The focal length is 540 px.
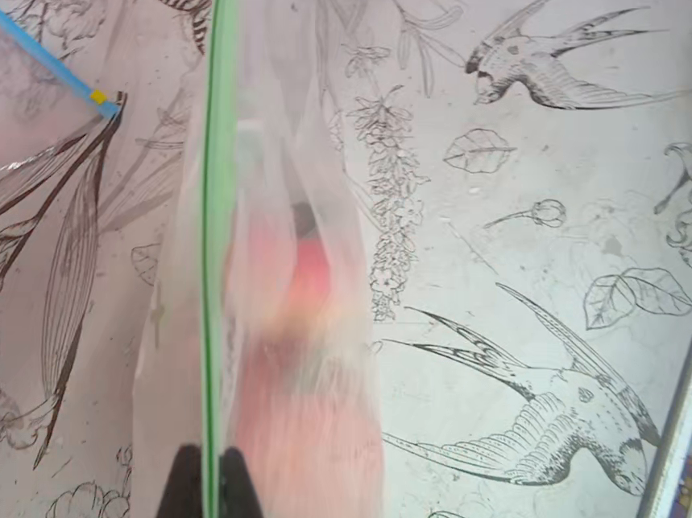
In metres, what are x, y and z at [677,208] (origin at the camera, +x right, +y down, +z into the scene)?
(0.216, -0.037, 0.432)

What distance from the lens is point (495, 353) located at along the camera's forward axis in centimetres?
40.3

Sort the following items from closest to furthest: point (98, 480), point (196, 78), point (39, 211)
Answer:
point (98, 480) → point (39, 211) → point (196, 78)

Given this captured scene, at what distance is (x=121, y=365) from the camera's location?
0.38 meters

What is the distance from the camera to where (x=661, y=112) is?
447 millimetres

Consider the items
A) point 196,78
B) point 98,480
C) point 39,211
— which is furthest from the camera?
point 196,78

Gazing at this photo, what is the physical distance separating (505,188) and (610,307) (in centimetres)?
9.4

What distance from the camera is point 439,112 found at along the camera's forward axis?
43.5 centimetres

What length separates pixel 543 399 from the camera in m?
0.40

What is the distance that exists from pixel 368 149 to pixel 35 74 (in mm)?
294

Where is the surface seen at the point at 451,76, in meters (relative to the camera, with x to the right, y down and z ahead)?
(0.079, -0.137, 0.442)

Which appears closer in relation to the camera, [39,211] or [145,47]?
[39,211]

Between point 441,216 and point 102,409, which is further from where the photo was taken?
point 441,216

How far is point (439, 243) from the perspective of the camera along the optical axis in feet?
1.36

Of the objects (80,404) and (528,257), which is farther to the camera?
(528,257)

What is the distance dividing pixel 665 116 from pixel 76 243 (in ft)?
1.45

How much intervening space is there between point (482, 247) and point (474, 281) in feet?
0.08

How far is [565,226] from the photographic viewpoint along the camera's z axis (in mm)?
423

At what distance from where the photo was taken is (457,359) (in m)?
0.40

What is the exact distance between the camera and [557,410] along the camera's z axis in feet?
1.31

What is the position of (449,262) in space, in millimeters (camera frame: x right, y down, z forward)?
(67, -1, 412)

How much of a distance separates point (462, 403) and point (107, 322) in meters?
0.25

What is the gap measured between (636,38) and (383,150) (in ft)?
0.68
